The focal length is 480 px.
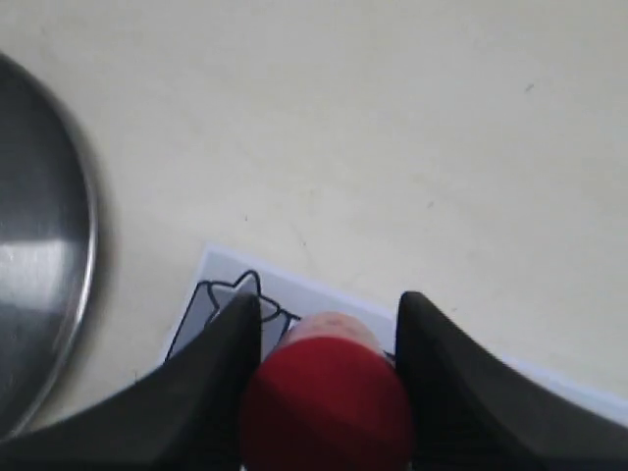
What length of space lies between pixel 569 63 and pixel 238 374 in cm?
26.8

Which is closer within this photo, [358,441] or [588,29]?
[358,441]

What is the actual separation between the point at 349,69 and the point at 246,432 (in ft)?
0.758

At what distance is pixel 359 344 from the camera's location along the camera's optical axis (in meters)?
0.096

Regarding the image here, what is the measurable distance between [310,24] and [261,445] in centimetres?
25.4

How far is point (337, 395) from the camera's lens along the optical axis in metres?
0.092

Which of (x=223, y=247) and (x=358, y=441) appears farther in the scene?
(x=223, y=247)

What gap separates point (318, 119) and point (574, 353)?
0.180m

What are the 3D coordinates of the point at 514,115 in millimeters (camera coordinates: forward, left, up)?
(270, -112, 56)

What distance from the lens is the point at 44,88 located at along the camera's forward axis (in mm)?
290

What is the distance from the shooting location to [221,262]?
0.859 ft

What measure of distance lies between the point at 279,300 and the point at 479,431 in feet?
0.642

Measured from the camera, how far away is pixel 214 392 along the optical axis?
2.94 inches

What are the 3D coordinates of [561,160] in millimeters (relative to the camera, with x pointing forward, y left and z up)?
(263, -134, 30)

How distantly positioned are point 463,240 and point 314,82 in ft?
0.402

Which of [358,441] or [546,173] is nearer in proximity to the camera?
[358,441]

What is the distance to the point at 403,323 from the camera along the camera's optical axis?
0.109 meters

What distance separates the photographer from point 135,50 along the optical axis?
0.293 meters

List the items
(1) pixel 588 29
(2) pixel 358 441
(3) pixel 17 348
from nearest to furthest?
(2) pixel 358 441, (3) pixel 17 348, (1) pixel 588 29

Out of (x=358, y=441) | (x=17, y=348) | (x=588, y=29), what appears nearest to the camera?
(x=358, y=441)

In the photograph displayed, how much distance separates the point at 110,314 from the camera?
259 millimetres

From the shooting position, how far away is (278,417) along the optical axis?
9.1 cm

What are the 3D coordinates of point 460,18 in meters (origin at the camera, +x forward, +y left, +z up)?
(0.285, -0.086, 0.116)
